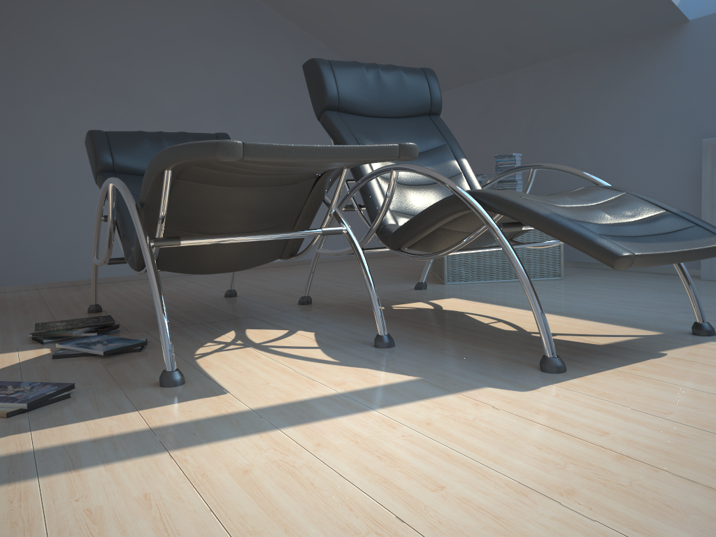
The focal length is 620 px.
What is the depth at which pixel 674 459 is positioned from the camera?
1.19m

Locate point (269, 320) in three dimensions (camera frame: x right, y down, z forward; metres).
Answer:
(-0.41, 0.24, 2.87)

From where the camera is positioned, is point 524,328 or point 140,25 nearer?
point 524,328

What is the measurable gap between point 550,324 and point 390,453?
1.43m

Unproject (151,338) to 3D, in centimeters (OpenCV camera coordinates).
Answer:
(-86, 29, 257)

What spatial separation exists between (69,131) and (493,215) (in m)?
3.62

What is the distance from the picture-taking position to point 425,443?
132cm

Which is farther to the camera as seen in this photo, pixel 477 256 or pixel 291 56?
pixel 291 56

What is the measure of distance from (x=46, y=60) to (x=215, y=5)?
4.61ft

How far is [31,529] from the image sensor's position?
1030mm

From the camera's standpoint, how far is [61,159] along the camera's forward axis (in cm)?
461

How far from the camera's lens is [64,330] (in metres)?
2.61

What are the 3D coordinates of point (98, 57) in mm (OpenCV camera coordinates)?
(-1966, -1595, 4693)

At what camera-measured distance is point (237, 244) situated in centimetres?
249

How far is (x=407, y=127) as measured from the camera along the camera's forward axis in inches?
126

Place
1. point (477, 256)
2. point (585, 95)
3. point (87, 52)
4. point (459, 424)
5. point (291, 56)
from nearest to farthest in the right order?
1. point (459, 424)
2. point (477, 256)
3. point (585, 95)
4. point (87, 52)
5. point (291, 56)

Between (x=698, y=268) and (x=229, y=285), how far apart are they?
280 cm

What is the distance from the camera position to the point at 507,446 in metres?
1.29

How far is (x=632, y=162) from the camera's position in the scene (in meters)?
4.02

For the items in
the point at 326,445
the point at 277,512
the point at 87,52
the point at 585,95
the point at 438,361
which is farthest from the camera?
the point at 87,52

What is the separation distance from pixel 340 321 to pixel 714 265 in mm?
2221

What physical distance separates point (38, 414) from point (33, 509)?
603 millimetres

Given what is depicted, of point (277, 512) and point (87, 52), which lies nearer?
point (277, 512)
